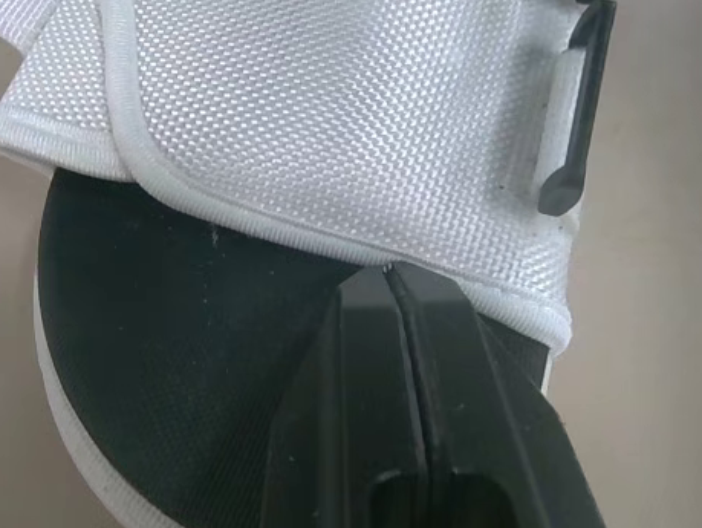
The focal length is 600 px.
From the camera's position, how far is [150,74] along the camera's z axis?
0.357 ft

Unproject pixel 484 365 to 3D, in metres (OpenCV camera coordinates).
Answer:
(0.014, 0.011, 0.065)

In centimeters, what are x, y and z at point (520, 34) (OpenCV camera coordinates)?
(3.4, -4.6, 12.1)

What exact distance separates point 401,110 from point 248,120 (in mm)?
28

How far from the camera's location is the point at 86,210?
0.352 ft

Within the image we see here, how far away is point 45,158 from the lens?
10.8 cm

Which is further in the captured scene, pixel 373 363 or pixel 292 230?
pixel 292 230

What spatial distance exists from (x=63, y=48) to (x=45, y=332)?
56 millimetres

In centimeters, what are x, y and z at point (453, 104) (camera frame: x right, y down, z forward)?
(1.9, -3.0, 11.3)

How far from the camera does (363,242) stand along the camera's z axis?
0.100 meters

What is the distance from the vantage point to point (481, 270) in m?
0.101

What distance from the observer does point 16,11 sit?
123 millimetres

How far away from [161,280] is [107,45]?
48 millimetres

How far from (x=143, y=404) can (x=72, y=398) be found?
11 mm

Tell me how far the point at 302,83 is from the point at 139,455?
69mm

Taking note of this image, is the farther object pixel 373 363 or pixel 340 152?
pixel 340 152

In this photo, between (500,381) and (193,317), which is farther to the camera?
(193,317)

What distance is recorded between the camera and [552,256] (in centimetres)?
10.5

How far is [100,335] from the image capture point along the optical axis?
9.6 centimetres

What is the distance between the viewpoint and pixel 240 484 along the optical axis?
86 millimetres
